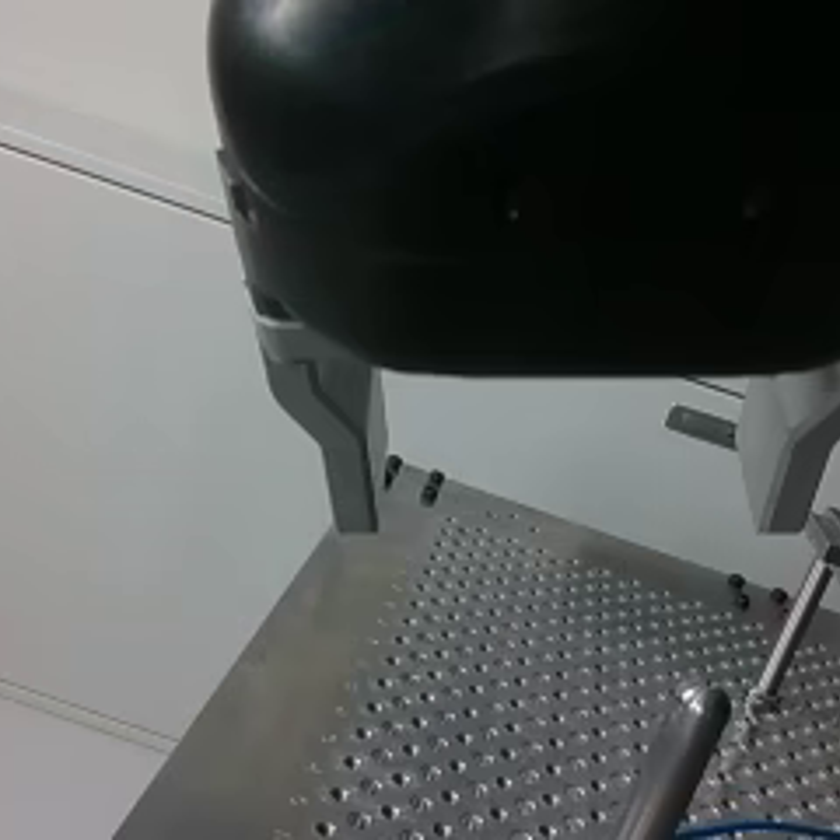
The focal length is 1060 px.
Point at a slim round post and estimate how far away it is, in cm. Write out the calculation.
Position in the image: (680, 750)
Opposite edges: (648, 753), (702, 778)
Apparent size = sqrt((702 - 648)^2 + (778 - 753)^2) = 60 px
Real size: about 1.2 cm
Depth = focal length * real size / apparent size = 1060 * 1.2 / 60 = 21.2 cm
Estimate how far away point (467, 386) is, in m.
1.155
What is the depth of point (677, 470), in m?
1.159
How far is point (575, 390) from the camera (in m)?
1.142
